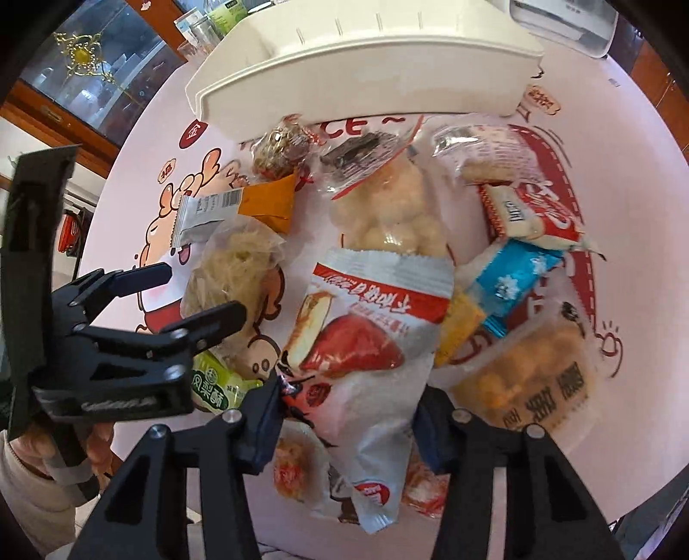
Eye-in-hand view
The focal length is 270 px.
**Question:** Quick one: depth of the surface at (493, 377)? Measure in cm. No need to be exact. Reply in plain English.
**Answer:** Its depth is about 11 cm.

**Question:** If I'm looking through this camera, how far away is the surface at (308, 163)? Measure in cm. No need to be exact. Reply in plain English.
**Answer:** Approximately 21 cm.

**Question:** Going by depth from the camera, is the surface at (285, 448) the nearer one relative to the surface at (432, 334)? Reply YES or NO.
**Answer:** NO.

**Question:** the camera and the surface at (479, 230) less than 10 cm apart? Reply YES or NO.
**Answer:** NO.

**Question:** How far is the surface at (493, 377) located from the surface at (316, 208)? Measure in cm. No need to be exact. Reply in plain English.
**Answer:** Roughly 17 cm in a straight line.

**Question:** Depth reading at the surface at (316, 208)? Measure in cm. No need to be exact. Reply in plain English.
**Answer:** I'd estimate 20 cm.

